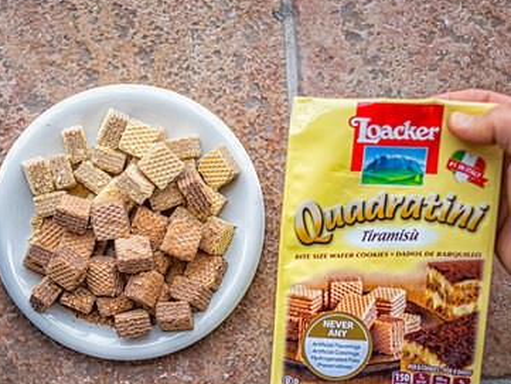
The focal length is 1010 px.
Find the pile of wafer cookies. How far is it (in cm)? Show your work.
Pixel: (130, 226)
Endpoints: (128, 336), (130, 118)
Apparent size = sqrt((130 - 128)^2 + (336 - 118)^2) = 218 px
True size: about 14.7 cm
Distance = focal length * true size / apparent size = 1010 * 14.7 / 218 = 68.1 cm
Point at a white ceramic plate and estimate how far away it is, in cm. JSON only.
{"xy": [23, 210], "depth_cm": 69.6}
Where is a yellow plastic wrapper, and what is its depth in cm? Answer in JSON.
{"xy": [384, 262], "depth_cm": 64.0}
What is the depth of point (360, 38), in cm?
72.1
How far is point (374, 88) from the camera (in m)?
0.72
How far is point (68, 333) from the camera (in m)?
0.69
